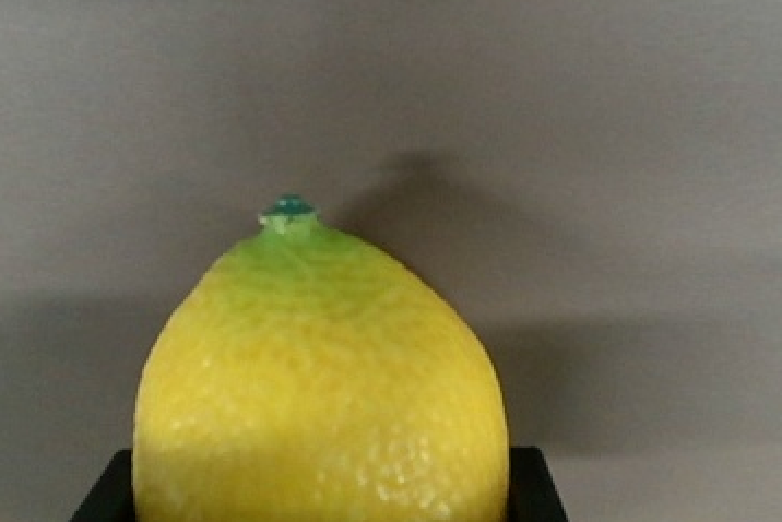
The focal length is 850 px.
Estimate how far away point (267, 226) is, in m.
0.145
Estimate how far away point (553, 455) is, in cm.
17.8
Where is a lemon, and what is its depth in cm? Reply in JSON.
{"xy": [320, 424], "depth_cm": 11.8}
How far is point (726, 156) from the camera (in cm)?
14.7
